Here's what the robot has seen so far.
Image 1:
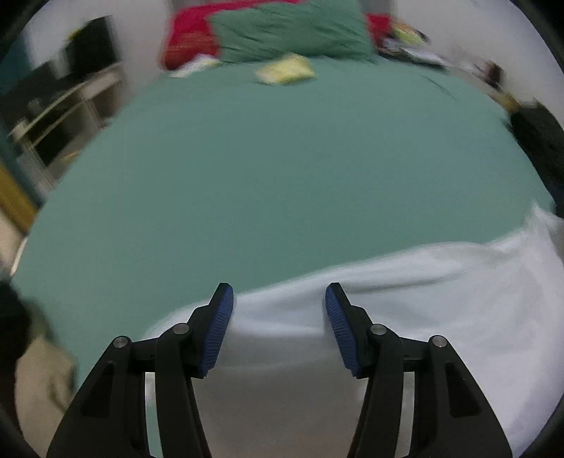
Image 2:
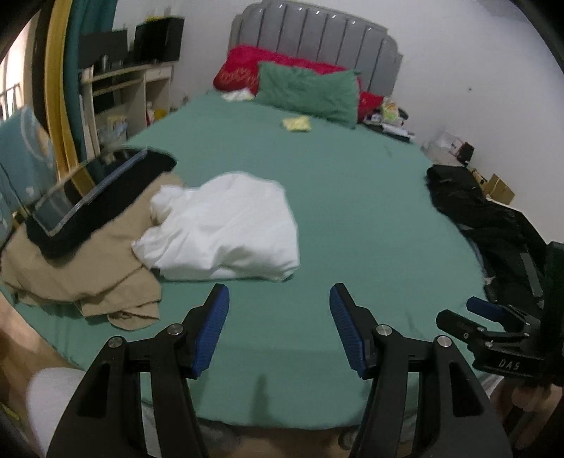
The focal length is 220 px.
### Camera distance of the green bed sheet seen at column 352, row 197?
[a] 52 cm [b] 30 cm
[a]

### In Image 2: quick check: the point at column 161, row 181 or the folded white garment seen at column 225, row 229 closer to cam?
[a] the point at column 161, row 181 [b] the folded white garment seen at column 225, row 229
[b]

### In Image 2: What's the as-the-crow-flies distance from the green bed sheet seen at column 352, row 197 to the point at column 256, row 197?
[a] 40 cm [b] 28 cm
[b]

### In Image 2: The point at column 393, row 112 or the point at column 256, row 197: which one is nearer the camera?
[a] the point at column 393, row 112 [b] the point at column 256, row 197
[b]

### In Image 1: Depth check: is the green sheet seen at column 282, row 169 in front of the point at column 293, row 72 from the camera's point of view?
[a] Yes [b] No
[a]

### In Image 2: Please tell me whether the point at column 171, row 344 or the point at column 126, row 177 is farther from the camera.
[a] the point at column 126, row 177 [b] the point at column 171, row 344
[a]

